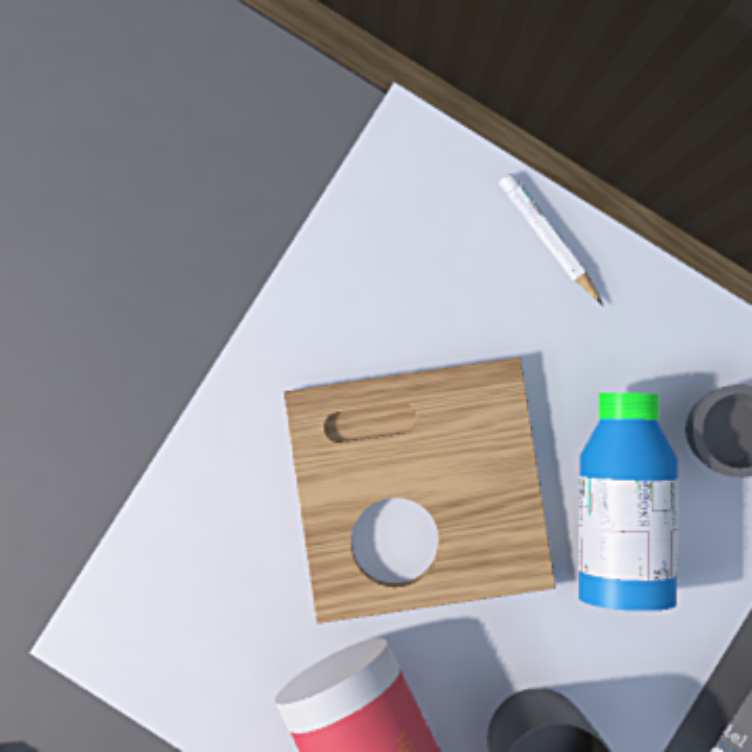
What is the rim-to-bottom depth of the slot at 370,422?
approx. 0.6 centimeters
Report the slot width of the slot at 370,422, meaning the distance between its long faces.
approx. 1.6 centimeters
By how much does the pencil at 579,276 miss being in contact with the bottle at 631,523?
approx. 4.7 centimeters
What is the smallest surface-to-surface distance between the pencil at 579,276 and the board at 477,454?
approx. 5.1 centimeters
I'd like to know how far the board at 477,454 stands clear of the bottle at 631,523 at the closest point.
approx. 1.2 centimeters
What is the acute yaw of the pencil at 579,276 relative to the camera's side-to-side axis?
approx. 53°
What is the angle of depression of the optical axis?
approx. 88°
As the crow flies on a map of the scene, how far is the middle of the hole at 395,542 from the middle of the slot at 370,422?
approx. 6.4 centimeters
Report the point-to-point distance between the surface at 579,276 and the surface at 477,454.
approx. 11.0 centimeters
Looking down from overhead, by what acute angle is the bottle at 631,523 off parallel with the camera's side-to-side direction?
approx. 89°
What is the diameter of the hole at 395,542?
approx. 4.7 centimeters
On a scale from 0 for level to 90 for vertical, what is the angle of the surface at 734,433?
approx. 0°
